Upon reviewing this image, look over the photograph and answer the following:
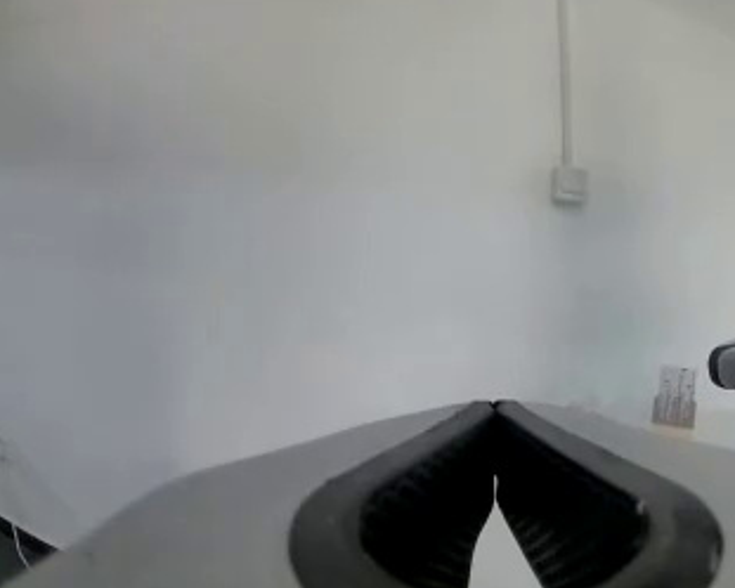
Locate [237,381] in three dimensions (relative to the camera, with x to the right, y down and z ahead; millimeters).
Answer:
(-310, 208, 883)

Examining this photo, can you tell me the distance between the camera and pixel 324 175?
82.8 cm

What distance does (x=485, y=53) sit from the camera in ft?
2.491

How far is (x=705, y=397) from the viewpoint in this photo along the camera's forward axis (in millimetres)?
717

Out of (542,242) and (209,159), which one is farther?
(209,159)

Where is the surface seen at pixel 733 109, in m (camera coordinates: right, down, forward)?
(1.168, -0.583, 0.652)

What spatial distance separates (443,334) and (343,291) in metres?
0.245

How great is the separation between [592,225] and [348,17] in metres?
0.856

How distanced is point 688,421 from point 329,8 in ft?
4.613

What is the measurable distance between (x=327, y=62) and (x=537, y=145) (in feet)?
1.908

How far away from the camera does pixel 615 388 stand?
2.541 ft

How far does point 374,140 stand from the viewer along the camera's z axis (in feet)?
2.656

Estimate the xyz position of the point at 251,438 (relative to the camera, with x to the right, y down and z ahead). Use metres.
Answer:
(-0.288, 0.347, 0.890)

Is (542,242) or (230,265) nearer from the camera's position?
(542,242)

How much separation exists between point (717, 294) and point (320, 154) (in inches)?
46.46

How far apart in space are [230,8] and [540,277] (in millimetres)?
1122

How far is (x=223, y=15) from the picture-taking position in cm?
84.0

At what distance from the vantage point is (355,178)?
2.690 feet

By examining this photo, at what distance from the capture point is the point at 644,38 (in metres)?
0.683

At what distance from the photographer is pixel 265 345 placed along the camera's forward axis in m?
0.868
